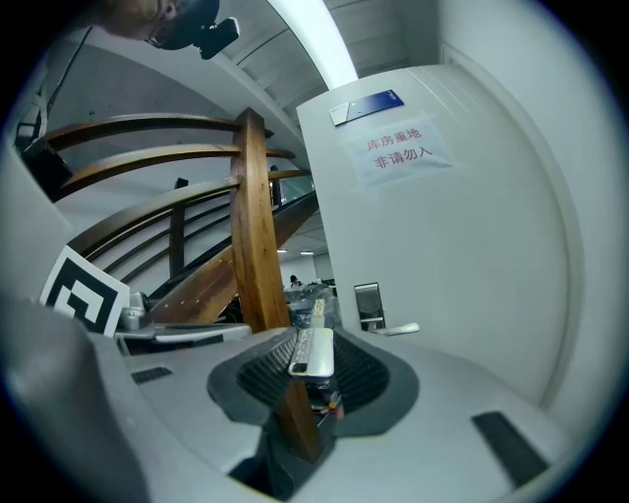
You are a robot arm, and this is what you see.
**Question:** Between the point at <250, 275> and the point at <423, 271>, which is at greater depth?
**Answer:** point at <250, 275>

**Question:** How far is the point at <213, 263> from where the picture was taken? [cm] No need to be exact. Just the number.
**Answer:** 54

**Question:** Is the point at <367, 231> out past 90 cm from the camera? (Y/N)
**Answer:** N

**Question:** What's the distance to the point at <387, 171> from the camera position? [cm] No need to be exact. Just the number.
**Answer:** 39

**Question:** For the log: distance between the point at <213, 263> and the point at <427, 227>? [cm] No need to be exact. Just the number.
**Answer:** 76

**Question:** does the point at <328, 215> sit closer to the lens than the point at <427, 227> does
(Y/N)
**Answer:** N

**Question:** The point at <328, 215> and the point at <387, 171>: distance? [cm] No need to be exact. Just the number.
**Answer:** 23

